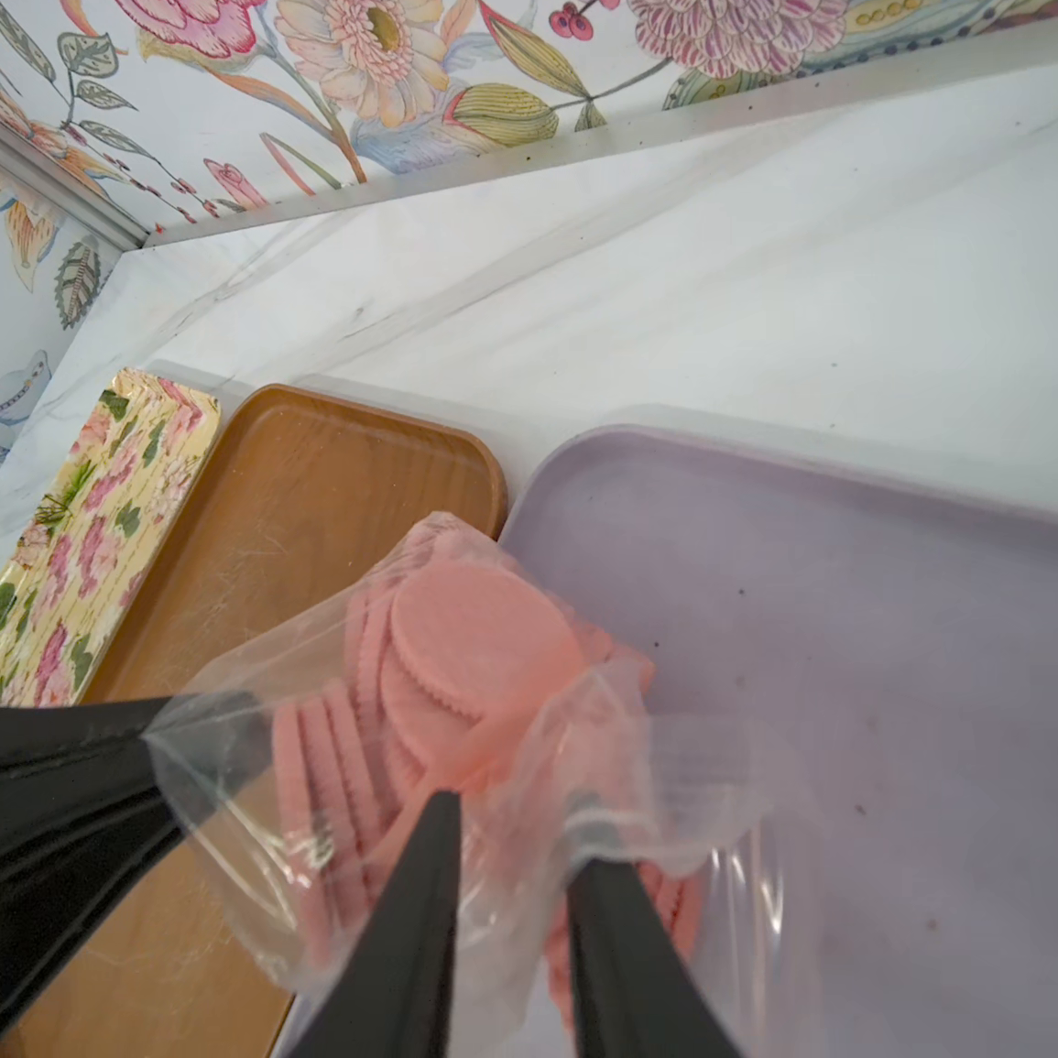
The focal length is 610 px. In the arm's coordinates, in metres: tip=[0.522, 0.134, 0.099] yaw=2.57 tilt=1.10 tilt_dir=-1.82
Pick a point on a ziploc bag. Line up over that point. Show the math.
Ziploc bag: pixel (589, 792)
Going straight down, the gripper lands at: (514, 835)
Gap right in the image ≈ 0.016 m
Gap up in the image ≈ 0.004 m
Image right, in the arm's axes = (cos(yaw), sin(yaw)) = (cos(2.57), sin(2.57)) = (-0.841, 0.541)
Image up, in the arm's axes = (-sin(yaw), cos(yaw)) = (-0.541, -0.841)
Move = gap right × image right + gap up × image up = 0.016 × (-0.841, 0.541) + 0.004 × (-0.541, -0.841) = (-0.016, 0.005) m
Goal = tip + move = (0.522, 0.134) + (-0.016, 0.005) = (0.506, 0.139) m
Distance to move = √((-0.016)² + 0.005²) = 0.017 m
Lined up before moving (within 0.02 m)? 0.017 < 0.02, so yes
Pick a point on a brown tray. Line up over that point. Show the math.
Brown tray: pixel (321, 475)
Going straight down, the gripper lands at: (514, 835)
Gap right in the image ≈ -0.160 m
Gap up in the image ≈ 0.154 m
Image right, in the arm's axes = (cos(yaw), sin(yaw)) = (cos(2.57), sin(2.57)) = (-0.841, 0.541)
Image up, in the arm's axes = (-sin(yaw), cos(yaw)) = (-0.541, -0.841)
Move = gap right × image right + gap up × image up = -0.160 × (-0.841, 0.541) + 0.154 × (-0.541, -0.841) = (0.051, -0.216) m
Goal = tip + move = (0.522, 0.134) + (0.051, -0.216) = (0.573, -0.082) m
Distance to move = √(0.051² + (-0.216)²) = 0.222 m
Lined up before moving (within 0.02 m)? 0.222 ≥ 0.02, so no
